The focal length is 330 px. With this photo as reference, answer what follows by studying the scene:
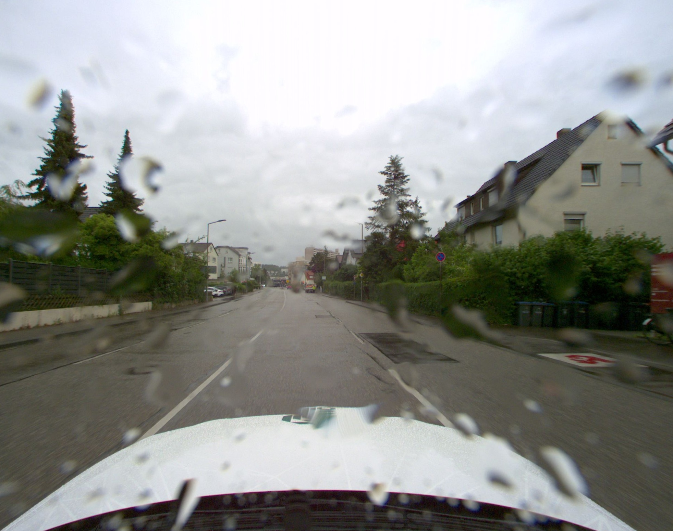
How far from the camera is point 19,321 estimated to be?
10.6 meters

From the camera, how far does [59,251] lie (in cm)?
1596

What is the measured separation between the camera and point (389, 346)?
8.64 metres

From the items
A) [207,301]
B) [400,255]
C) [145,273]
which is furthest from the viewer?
[207,301]

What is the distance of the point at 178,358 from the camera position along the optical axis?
7.08 meters

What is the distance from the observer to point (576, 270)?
13230 mm

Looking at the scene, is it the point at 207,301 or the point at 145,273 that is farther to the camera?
the point at 207,301

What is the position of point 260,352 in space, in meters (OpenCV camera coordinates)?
(-1.84, 2.09, 7.73)

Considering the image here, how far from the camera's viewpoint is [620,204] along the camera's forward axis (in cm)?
1911

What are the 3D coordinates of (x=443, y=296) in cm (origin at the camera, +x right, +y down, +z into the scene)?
(476, 143, 1552)

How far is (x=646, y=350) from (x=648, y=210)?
15.2 metres

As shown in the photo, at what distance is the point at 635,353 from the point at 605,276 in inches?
254

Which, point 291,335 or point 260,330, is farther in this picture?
point 260,330

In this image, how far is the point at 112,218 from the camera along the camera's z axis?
20.7 m

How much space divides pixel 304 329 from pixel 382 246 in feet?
64.9

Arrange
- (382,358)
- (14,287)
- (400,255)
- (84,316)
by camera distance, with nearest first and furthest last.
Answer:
(382,358), (14,287), (84,316), (400,255)

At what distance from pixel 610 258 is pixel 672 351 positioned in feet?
18.8

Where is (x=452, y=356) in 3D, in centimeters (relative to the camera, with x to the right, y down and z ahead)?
(247, 197, 735)

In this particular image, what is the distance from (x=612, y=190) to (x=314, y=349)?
19244mm

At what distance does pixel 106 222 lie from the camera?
64.6ft

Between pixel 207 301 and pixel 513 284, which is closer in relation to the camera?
pixel 513 284

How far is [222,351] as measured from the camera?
7.91m

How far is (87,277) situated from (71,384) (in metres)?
13.4
